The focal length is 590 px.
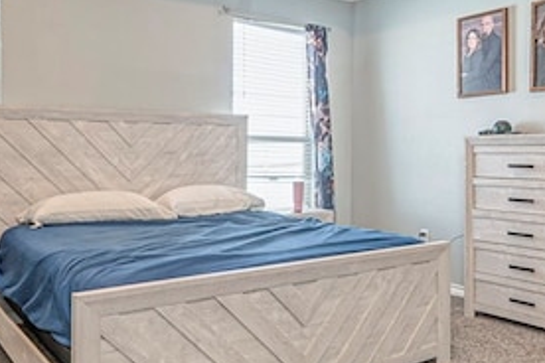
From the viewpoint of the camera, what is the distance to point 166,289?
6.99 ft

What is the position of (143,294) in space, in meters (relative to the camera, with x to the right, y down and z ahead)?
(-0.44, 0.39, 2.08)

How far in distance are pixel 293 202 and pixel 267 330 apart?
2.66 metres

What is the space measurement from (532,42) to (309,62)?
6.19ft

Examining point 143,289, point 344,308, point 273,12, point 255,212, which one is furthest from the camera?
point 273,12

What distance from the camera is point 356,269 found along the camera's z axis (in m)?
2.67

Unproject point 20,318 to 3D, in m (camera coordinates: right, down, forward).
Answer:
(-1.23, 0.67, 3.00)

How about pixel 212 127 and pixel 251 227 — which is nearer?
pixel 251 227

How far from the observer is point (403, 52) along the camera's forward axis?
5.02m

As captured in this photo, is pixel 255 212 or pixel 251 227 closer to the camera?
pixel 251 227

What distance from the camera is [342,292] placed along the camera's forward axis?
2628 millimetres

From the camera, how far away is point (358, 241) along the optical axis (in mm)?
2895

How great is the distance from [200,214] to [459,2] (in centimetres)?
258

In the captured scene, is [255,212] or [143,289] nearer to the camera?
[143,289]

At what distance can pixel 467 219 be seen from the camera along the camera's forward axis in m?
4.00

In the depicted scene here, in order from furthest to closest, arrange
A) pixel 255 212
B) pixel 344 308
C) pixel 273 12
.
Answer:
pixel 273 12, pixel 255 212, pixel 344 308

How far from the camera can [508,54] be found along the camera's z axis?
13.7 feet

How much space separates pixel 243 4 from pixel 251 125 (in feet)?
3.22

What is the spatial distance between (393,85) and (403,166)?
28.3 inches

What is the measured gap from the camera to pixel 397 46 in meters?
5.08

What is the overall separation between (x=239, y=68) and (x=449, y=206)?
203 cm

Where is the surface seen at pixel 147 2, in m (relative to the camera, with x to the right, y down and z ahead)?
(-0.91, -1.31, 4.38)

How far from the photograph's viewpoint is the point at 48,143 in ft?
12.8
